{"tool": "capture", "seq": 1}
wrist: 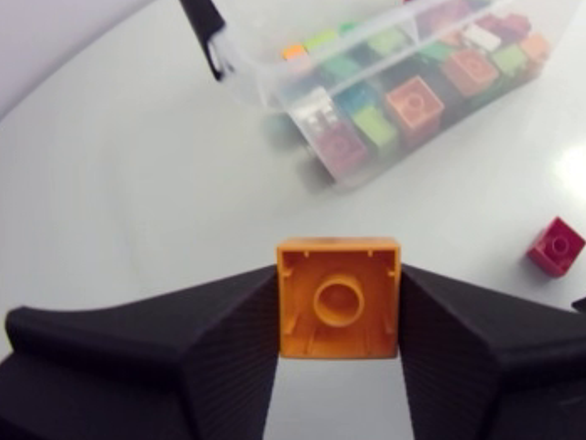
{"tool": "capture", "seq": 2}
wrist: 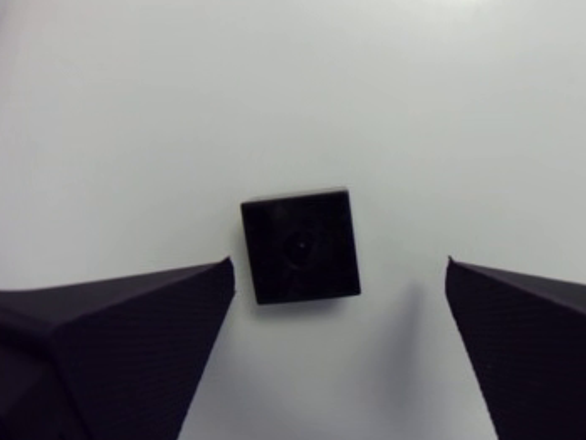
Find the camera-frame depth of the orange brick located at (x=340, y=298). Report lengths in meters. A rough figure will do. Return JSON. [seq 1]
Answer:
{"estimate_m": 0.10}
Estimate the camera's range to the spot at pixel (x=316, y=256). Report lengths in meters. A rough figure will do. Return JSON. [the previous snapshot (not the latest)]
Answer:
{"estimate_m": 0.10}
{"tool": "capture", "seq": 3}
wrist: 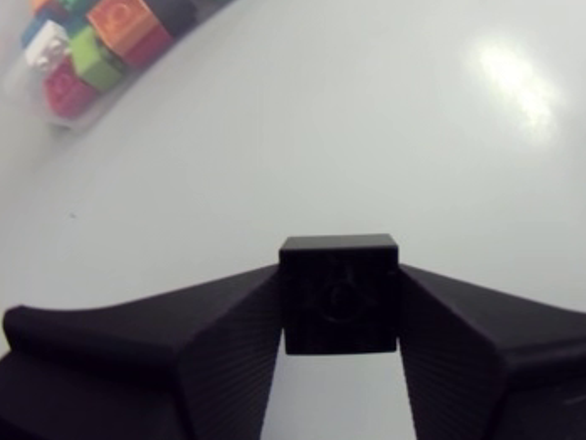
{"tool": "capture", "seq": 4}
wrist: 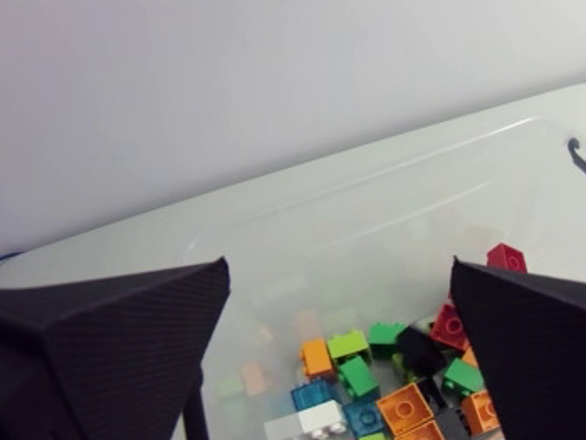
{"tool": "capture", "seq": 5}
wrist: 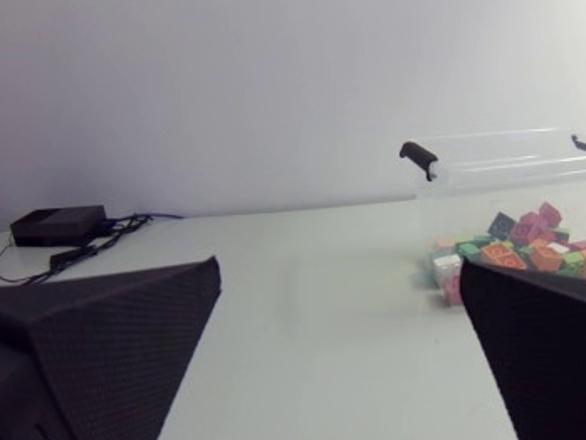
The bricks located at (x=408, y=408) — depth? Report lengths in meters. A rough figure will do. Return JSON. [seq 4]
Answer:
{"estimate_m": 0.25}
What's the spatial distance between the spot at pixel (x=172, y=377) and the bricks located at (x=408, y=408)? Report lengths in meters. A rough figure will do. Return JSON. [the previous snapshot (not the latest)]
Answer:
{"estimate_m": 0.23}
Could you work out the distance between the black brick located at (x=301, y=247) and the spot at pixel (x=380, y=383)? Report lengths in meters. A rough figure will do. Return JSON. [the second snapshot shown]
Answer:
{"estimate_m": 0.07}
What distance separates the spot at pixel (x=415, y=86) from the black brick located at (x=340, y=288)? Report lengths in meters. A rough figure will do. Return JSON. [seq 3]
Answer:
{"estimate_m": 0.14}
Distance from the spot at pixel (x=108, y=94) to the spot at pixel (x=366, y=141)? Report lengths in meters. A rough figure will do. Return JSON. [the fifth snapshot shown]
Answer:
{"estimate_m": 0.59}
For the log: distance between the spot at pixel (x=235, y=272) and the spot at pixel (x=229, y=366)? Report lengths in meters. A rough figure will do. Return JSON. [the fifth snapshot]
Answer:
{"estimate_m": 0.22}
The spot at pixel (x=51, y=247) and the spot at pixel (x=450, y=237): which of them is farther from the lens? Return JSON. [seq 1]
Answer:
{"estimate": "spot at pixel (x=51, y=247)"}
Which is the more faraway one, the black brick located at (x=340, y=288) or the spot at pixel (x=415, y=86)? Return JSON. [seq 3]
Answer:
{"estimate": "spot at pixel (x=415, y=86)"}
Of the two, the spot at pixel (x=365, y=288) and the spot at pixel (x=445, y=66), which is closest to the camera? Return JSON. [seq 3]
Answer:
{"estimate": "spot at pixel (x=365, y=288)"}
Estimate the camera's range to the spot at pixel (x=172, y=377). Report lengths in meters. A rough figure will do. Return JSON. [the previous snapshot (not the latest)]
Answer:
{"estimate_m": 0.09}
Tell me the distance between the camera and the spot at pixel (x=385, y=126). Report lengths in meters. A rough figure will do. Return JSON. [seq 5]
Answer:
{"estimate_m": 0.75}
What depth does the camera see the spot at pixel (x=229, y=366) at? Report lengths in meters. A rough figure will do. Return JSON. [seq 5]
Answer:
{"estimate_m": 0.38}
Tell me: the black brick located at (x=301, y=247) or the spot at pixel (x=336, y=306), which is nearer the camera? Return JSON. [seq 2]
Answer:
{"estimate": "black brick located at (x=301, y=247)"}
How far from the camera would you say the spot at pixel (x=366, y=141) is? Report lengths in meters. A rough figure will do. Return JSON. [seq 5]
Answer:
{"estimate_m": 0.76}
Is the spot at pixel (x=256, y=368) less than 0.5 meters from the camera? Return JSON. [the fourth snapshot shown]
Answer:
{"estimate": true}
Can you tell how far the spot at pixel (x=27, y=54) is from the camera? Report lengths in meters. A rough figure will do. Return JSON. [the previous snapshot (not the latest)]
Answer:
{"estimate_m": 0.35}
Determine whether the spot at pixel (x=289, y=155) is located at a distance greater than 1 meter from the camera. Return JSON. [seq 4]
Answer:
{"estimate": false}
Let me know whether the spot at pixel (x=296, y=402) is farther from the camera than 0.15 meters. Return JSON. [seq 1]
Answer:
{"estimate": true}
